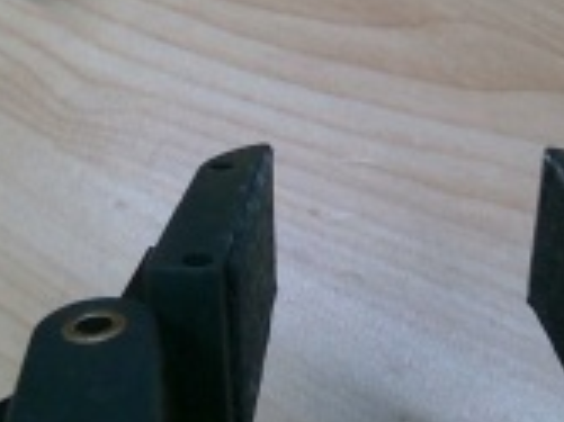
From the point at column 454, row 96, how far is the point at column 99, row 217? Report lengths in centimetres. 8.5 centimetres
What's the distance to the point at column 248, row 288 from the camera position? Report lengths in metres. 0.084 metres
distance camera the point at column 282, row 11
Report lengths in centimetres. 18.6 centimetres
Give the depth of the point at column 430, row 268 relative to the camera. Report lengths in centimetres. 14.7 centimetres
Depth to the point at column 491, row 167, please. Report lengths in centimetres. 16.0 centimetres
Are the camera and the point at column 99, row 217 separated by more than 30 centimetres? nope
